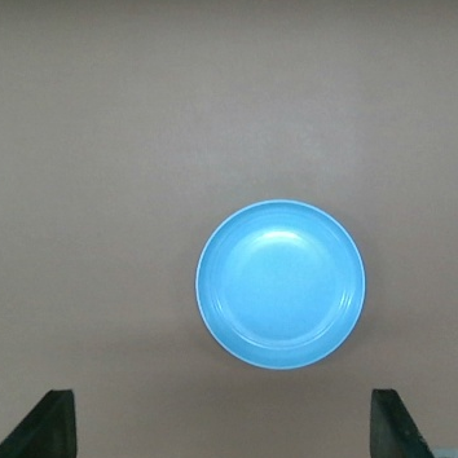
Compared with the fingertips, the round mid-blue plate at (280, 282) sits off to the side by 38 mm to the right.
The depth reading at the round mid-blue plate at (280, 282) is 604 mm.
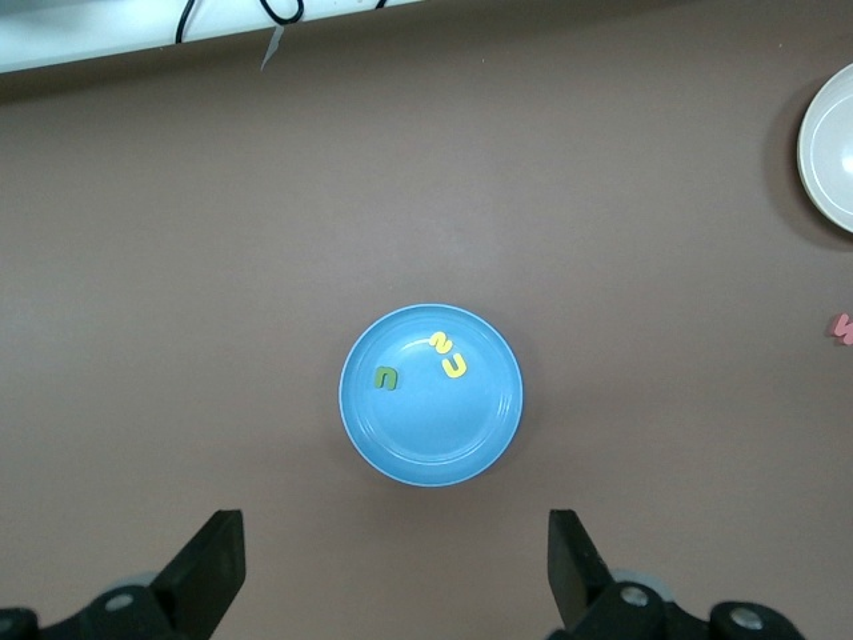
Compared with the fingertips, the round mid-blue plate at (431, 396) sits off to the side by 10 mm to the right.
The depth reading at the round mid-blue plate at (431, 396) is 573 mm.
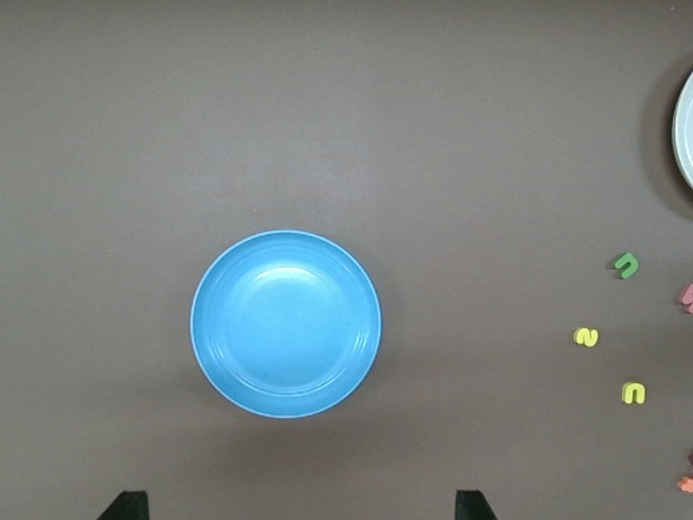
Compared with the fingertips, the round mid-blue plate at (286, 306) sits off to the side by 44 mm to the left.
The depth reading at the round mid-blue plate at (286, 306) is 557 mm.
